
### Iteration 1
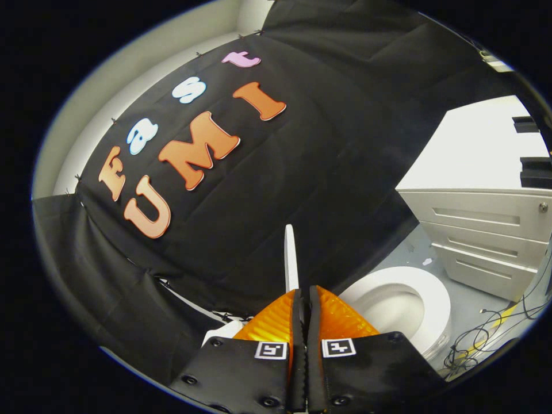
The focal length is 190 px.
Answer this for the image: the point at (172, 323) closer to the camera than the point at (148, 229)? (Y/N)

Y

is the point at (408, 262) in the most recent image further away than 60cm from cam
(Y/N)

Y


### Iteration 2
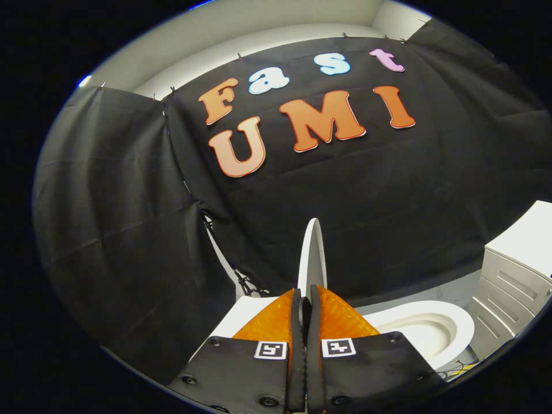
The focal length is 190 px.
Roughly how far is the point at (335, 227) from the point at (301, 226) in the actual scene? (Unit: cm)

approx. 20.0cm

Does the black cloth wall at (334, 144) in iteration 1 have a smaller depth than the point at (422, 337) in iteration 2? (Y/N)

N

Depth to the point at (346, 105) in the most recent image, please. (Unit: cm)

approx. 83.5cm

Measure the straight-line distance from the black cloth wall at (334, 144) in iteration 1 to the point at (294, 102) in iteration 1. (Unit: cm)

approx. 36.6cm

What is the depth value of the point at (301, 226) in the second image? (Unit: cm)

approx. 106.6cm

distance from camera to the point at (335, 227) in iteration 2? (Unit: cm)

approx. 99.4cm

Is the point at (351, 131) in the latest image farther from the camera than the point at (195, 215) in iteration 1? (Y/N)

N

